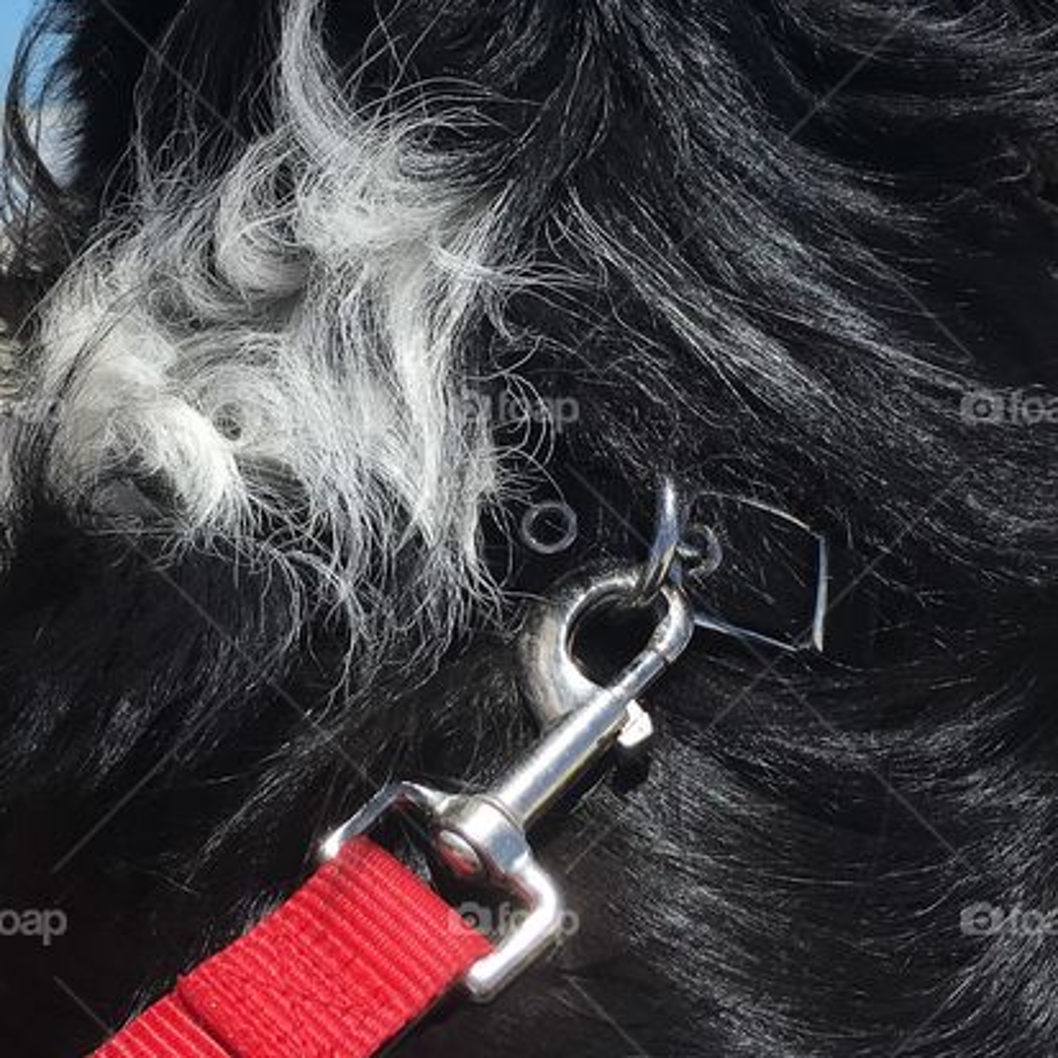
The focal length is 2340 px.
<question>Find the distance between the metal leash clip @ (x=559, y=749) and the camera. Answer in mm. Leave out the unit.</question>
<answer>314</answer>
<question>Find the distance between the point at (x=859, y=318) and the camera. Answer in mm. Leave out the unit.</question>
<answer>355</answer>
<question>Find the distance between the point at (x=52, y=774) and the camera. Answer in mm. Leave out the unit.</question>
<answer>337</answer>
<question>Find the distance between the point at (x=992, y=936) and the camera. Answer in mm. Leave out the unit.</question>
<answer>343</answer>
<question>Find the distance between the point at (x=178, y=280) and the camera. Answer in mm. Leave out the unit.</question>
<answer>371</answer>
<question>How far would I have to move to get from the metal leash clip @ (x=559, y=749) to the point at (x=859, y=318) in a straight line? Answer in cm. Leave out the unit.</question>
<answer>9</answer>
